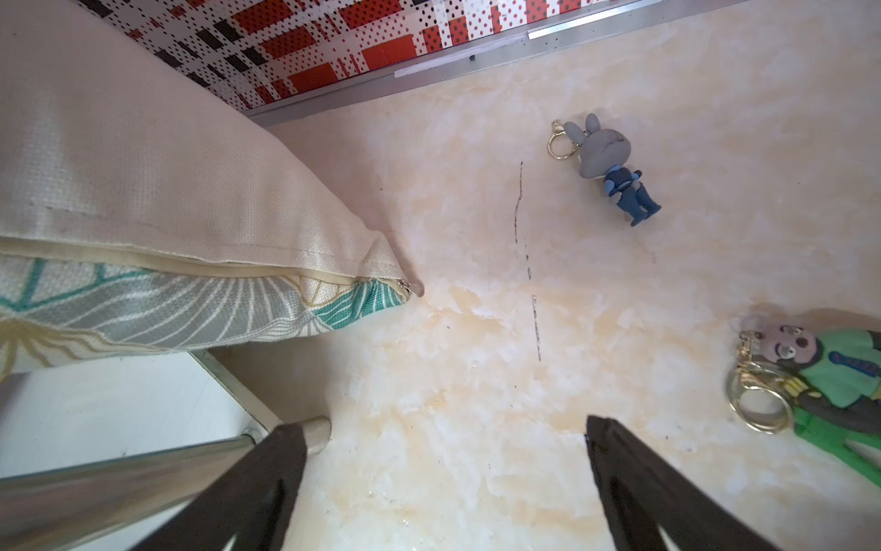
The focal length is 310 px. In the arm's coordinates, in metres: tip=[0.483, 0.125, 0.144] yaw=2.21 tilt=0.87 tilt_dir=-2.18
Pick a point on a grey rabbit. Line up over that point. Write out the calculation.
Grey rabbit: pixel (604, 152)
Spot straight below the gripper: (512, 418)
Gap right in the picture ≈ 0.076 m
Gap up in the picture ≈ 0.153 m
Picture right, in the arm's axes = (cos(yaw), sin(yaw)) = (cos(2.21), sin(2.21)) = (-0.597, 0.803)
Picture up, in the arm's axes = (-sin(yaw), cos(yaw)) = (-0.803, -0.597)
Move = gap right * picture right + gap up * picture up = 0.076 * (-0.597, 0.803) + 0.153 * (-0.803, -0.597) = (-0.168, -0.030) m
Goal = tip + move = (0.483, 0.125) + (-0.168, -0.030) = (0.315, 0.095) m
Distance to move = sqrt((-0.168)^2 + (-0.030)^2) = 0.171 m
Lined up before moving (within 0.02 m)? 0.171 >= 0.02, so no
